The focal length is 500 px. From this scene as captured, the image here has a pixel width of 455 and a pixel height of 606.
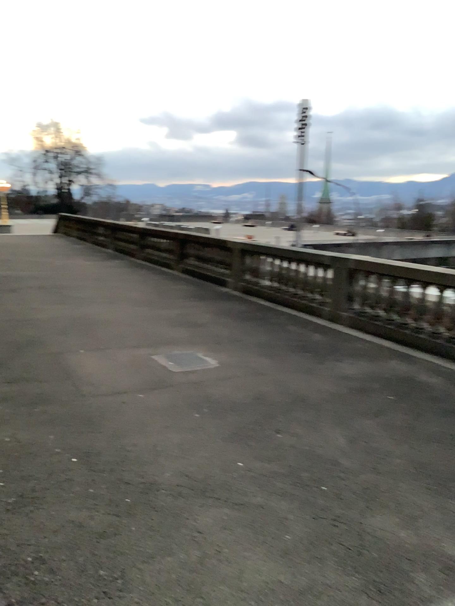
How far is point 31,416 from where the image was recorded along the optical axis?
394 centimetres

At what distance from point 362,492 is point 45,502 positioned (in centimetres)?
189

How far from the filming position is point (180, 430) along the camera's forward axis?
3832 mm

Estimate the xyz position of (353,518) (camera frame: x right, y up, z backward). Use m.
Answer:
(0.72, -1.26, -2.86)

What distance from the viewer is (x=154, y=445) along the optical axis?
3576 millimetres

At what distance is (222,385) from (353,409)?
1.23 meters

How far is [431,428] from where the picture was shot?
4.14 metres

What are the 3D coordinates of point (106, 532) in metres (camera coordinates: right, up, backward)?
(-0.62, -1.22, -2.61)

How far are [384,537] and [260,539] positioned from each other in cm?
68

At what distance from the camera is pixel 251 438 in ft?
12.4

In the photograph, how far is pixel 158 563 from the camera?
241 cm

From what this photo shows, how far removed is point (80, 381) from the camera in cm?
475

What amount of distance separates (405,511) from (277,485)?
0.76m

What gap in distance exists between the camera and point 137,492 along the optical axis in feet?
9.77

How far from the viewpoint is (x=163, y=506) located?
2855 millimetres

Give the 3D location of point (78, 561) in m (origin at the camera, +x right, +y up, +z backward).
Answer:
(-0.70, -1.26, -2.40)
